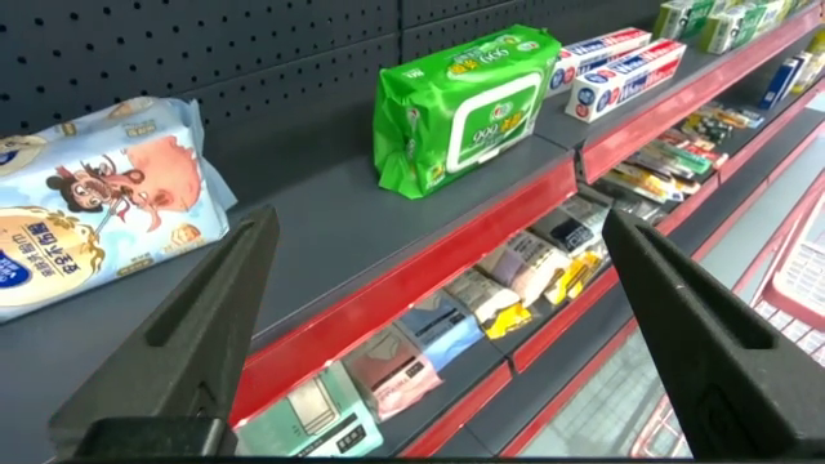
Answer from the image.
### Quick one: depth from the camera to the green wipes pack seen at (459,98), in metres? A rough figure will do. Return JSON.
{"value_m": 0.35}

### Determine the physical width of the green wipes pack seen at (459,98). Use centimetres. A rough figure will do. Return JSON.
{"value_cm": 11}

